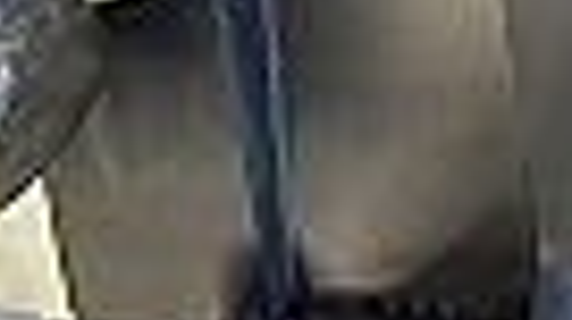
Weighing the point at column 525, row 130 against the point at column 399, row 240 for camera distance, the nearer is the point at column 525, row 130.
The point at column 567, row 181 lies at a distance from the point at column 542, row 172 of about 1.3 cm.
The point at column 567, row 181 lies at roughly 36.9 cm from the camera.
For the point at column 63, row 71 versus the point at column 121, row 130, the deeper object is the point at column 121, row 130.
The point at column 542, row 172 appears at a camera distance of 37.7 cm.
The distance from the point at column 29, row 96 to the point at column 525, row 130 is 25.9 cm.
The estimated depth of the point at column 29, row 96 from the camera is 41.2 cm.
